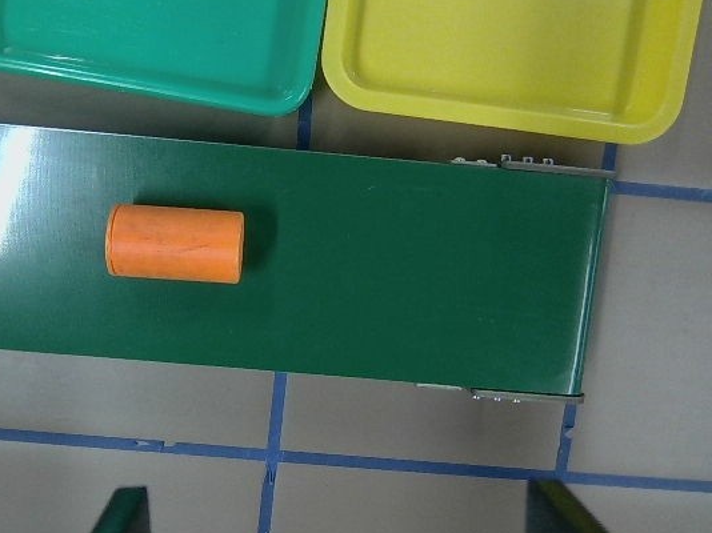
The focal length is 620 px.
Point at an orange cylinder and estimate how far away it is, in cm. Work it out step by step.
Pixel: (168, 243)
Endpoints: (105, 239), (241, 247)
Size in the image = √((241 - 105)² + (247 - 239)²) = 136 px
Physical size ≈ 8.3 cm
Depth = focal length × physical size / size in the image = 620 × 8.3 / 136 = 37.8 cm
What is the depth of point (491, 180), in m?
0.41
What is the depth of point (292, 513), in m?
0.52
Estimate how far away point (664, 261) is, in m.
0.49
